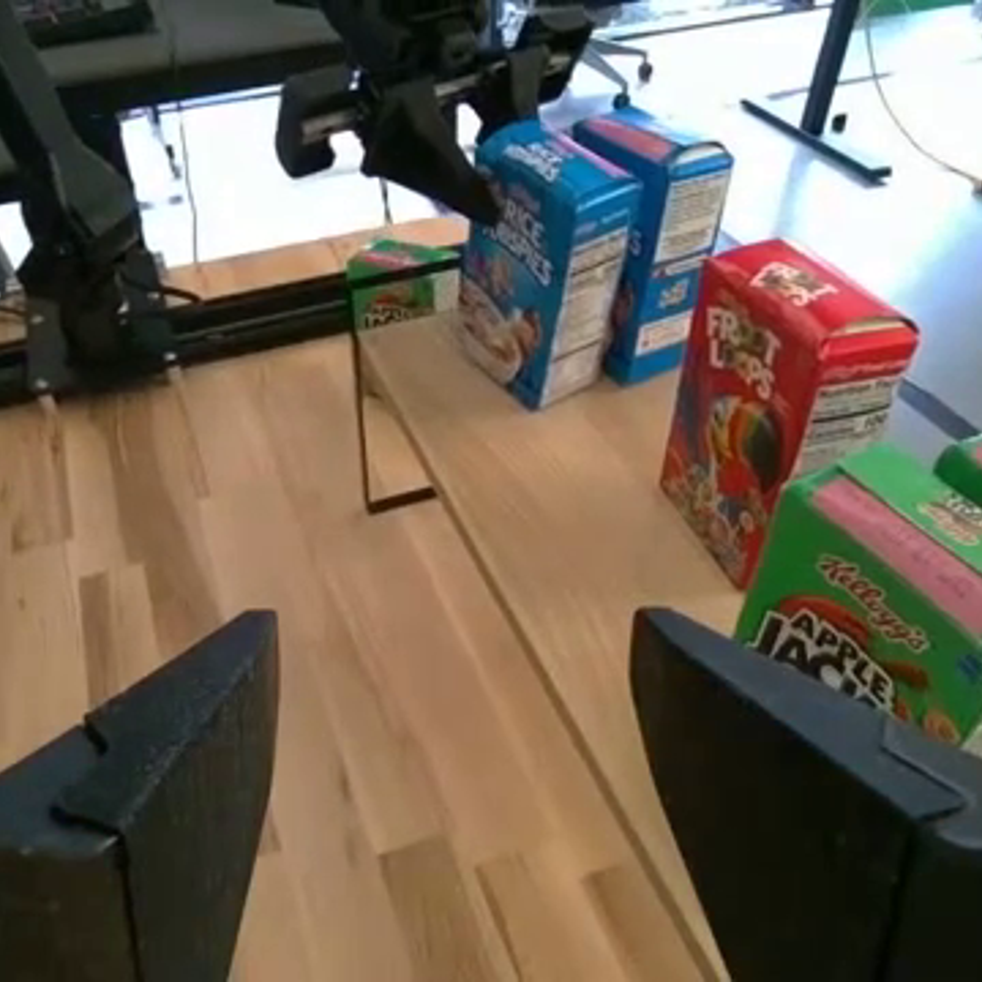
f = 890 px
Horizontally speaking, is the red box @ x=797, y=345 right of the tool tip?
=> yep
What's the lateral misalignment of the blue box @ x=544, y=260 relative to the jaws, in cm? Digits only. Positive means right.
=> 6.5
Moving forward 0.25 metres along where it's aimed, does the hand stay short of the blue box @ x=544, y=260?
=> yep
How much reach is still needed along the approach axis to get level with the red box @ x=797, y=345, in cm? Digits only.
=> 20.6
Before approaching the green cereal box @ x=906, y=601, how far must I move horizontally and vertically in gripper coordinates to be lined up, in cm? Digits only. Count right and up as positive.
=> 12.1, -4.7
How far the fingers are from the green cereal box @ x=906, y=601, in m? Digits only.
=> 0.164
